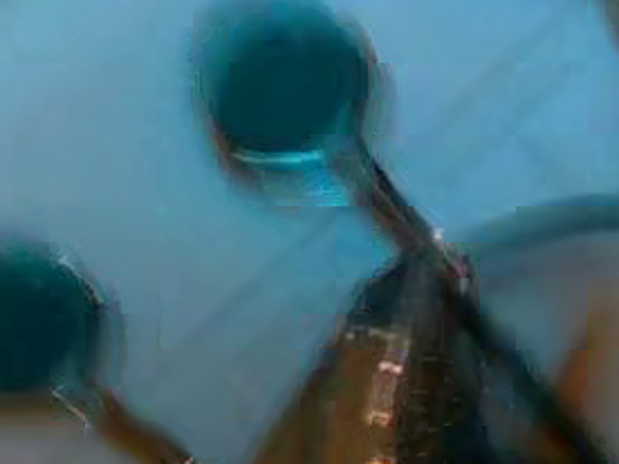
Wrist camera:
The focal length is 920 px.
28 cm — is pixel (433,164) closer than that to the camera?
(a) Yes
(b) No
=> a
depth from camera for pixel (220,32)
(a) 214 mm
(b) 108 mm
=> b
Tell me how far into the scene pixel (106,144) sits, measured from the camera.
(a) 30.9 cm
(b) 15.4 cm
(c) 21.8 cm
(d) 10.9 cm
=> d
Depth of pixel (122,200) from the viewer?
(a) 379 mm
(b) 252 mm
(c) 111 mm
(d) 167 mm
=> c
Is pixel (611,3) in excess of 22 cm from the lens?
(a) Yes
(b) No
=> b
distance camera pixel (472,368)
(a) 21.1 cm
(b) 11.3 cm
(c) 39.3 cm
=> b
